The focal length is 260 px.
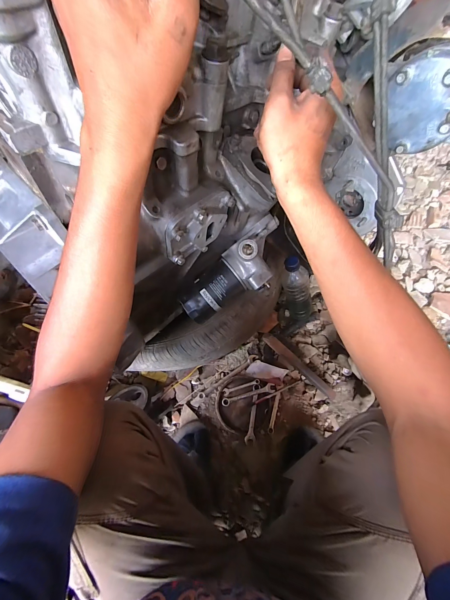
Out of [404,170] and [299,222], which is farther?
[404,170]

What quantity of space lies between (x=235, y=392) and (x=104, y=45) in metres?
0.65

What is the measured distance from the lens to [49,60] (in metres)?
0.19

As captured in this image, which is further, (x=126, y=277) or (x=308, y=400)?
(x=308, y=400)

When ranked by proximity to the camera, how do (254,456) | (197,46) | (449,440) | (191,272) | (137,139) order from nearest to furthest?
(137,139) < (449,440) < (197,46) < (191,272) < (254,456)

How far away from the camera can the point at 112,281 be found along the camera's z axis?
22.6 centimetres

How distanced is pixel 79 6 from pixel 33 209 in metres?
0.24

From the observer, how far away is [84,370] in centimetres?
24.7

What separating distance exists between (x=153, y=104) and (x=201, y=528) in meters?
0.48

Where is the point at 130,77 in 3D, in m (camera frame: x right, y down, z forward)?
(-0.057, -0.133, 0.154)

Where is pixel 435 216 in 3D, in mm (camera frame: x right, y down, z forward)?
(702, -279, 858)

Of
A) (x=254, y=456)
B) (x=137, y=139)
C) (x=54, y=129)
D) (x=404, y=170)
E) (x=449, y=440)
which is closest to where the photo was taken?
(x=137, y=139)

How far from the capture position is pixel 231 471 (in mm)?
595

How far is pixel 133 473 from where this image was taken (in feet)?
0.88

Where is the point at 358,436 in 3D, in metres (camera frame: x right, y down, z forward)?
(0.151, 0.154, 0.289)

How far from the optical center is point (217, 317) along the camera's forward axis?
1.854 ft

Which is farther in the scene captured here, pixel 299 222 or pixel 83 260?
pixel 299 222

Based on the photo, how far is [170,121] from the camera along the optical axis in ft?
0.89

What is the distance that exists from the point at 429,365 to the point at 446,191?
0.99 m

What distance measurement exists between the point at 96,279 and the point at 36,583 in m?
0.20

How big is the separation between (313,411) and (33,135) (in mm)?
724

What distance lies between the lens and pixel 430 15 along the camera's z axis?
0.31m

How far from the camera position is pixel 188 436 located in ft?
2.00
